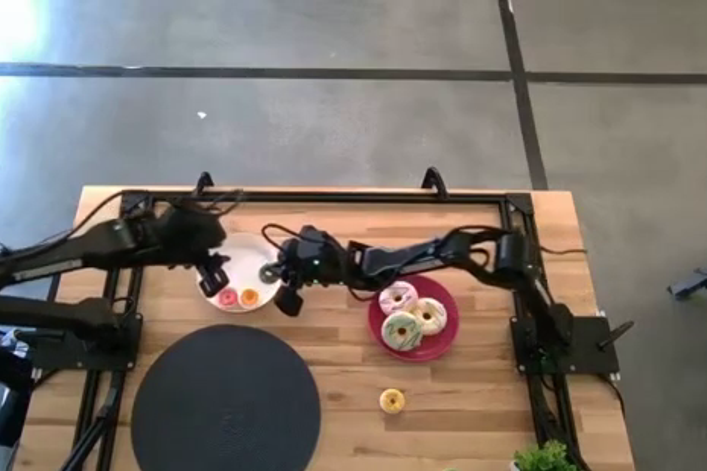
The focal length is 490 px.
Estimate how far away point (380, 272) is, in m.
0.853
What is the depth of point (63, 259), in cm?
71.2
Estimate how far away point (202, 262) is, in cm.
90.2
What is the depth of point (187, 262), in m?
0.873
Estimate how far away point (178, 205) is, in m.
0.772
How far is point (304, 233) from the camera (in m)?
1.007
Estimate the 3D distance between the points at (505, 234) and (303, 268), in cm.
37.2
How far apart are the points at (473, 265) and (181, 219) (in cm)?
46.3
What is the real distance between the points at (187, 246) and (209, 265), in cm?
7.2
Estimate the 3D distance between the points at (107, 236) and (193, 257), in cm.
16.8
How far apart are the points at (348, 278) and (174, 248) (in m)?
0.311
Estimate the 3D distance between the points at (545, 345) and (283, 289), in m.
0.513
